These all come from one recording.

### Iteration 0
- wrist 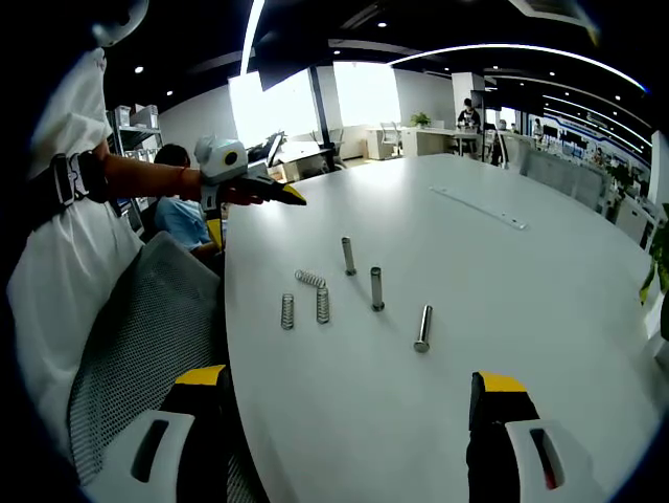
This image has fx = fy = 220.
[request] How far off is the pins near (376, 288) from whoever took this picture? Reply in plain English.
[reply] About 24.8 cm from the camera.
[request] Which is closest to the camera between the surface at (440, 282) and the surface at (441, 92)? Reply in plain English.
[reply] The surface at (440, 282) sits closer.
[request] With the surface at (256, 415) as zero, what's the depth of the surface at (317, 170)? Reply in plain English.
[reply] It's 231.5 cm deeper.
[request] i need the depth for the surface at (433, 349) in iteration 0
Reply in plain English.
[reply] 21.0 cm from the camera.

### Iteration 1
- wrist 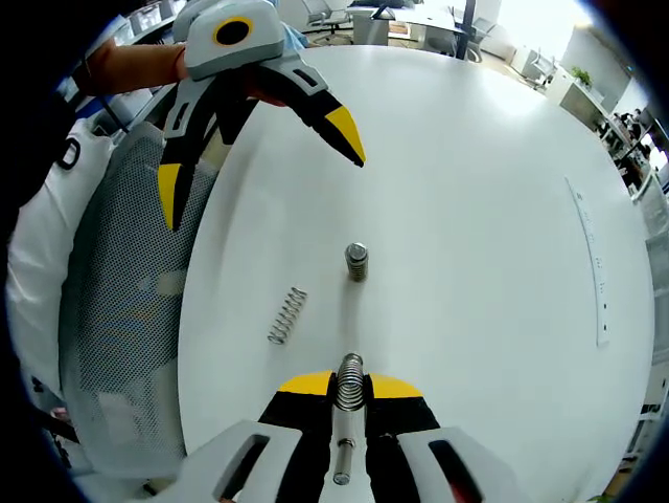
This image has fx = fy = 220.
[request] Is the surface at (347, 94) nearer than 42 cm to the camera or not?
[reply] Yes.
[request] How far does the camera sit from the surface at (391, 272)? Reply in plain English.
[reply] Approximately 20.0 cm.
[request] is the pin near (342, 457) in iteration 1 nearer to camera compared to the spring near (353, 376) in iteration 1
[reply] No.
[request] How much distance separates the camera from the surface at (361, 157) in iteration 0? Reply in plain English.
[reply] It's 450.6 cm away.
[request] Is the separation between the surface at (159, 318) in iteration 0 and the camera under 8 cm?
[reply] No.
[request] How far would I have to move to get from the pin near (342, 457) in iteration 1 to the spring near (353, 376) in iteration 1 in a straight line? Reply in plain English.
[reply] Straight line: 13.4 cm.
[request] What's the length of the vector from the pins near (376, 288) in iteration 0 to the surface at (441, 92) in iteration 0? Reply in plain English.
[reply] The distance is about 636.1 cm.
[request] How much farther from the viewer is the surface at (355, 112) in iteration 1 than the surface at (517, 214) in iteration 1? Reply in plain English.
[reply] Roughly 5.8 cm.
